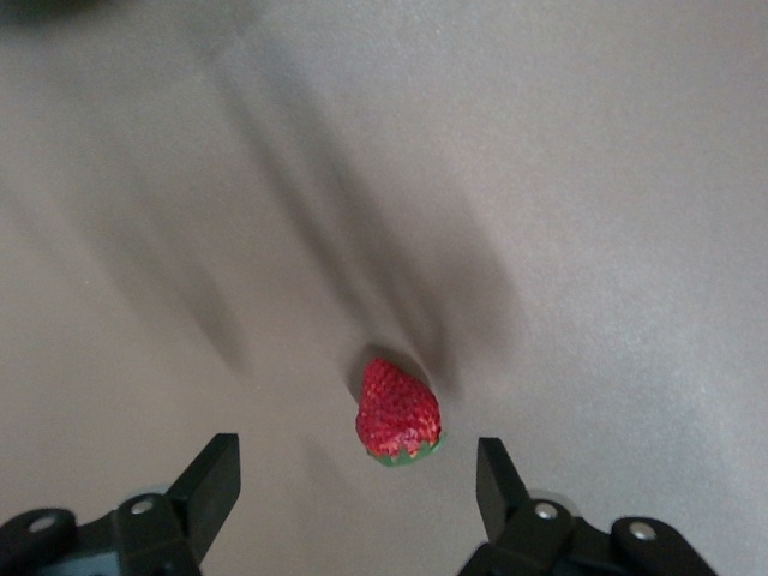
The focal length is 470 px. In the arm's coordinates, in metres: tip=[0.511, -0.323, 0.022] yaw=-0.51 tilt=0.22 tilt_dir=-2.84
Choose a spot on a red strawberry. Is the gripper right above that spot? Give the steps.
Red strawberry: at (399, 414)
Going straight down, the gripper lands at: (372, 428)
Gap right in the picture ~ 0.014 m
Gap up in the picture ~ 0.019 m
Picture right, in the arm's axes = (cos(yaw), sin(yaw)) = (cos(-0.51), sin(-0.51)) = (0.873, -0.488)
Picture up, in the arm's axes = (-sin(yaw), cos(yaw)) = (0.488, 0.873)
Move = gap right * picture right + gap up * picture up = 0.014 * (0.873, -0.488) + 0.019 * (0.488, 0.873) = (0.021, 0.010) m
New position = tip + move = (0.511, -0.323) + (0.021, 0.010) = (0.532, -0.313) m
Distance to move = sqrt(0.021**2 + 0.010**2) = 0.023 m
Lined up (within 0.02 m)? 0.023 >= 0.02, so no
